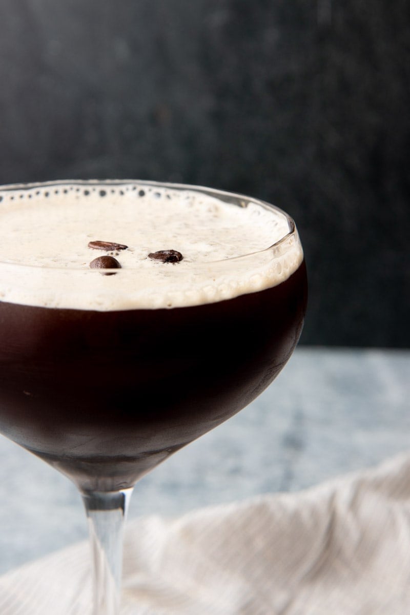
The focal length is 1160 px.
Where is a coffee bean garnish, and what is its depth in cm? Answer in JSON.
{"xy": [107, 245], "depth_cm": 32.7}
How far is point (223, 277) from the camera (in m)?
0.303
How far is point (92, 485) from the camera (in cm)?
35.1
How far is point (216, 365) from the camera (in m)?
0.307
